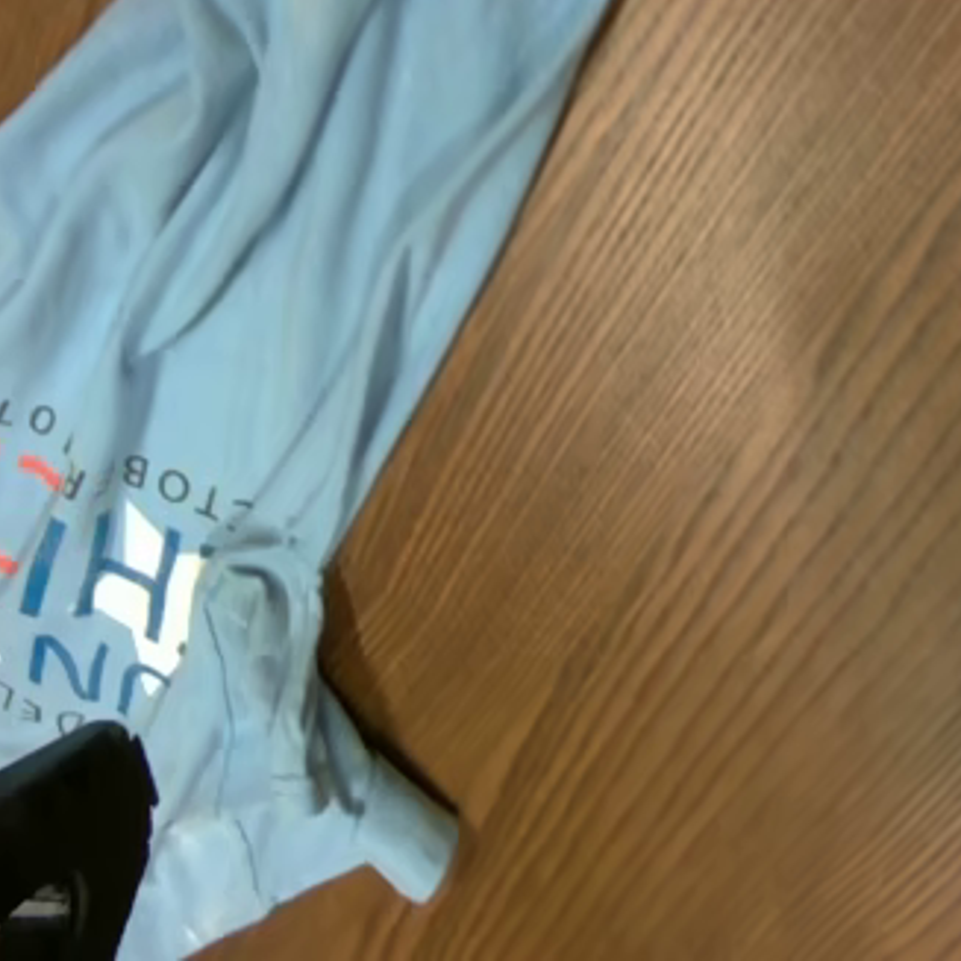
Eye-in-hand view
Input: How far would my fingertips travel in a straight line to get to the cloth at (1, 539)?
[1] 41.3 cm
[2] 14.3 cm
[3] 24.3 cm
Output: 1
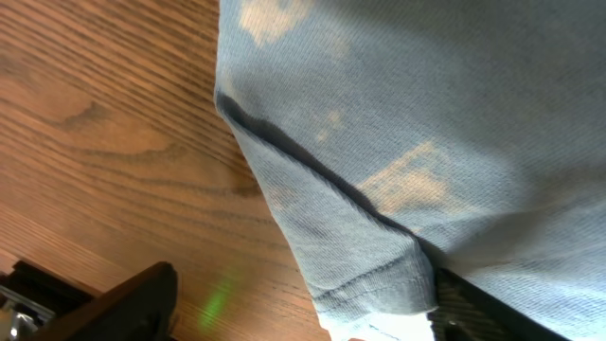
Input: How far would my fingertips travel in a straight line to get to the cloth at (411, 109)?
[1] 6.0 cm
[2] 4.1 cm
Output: 1
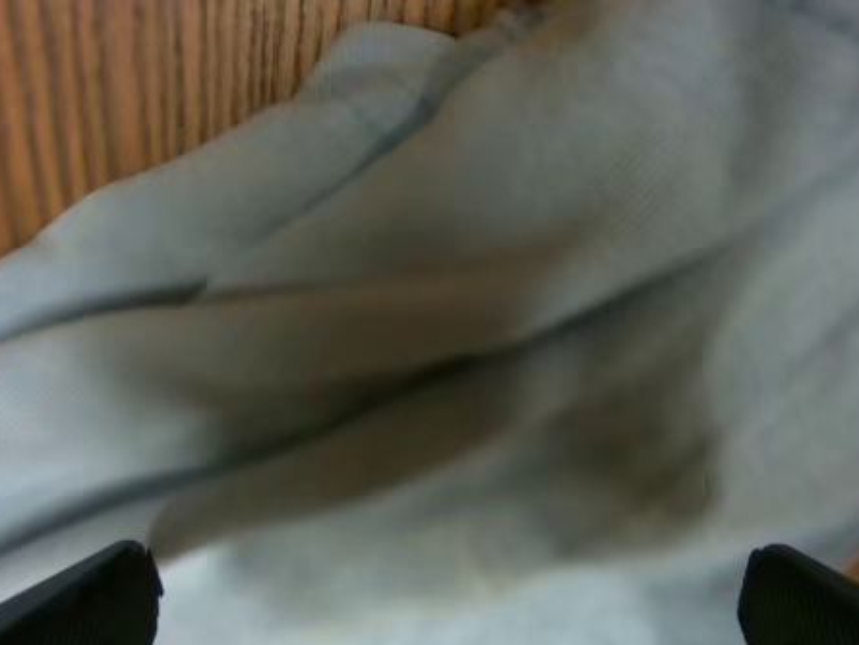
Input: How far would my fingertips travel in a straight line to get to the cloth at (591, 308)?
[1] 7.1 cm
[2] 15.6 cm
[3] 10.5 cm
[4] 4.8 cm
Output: 4
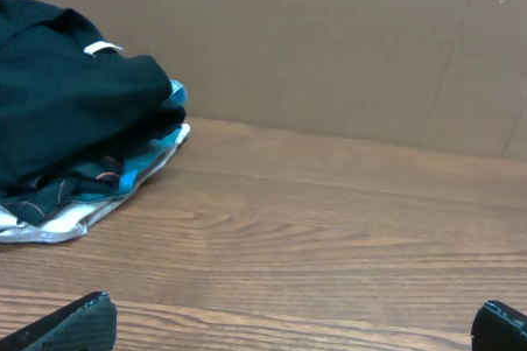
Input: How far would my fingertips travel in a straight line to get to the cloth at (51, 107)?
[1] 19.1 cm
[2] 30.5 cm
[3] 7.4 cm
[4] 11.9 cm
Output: 2
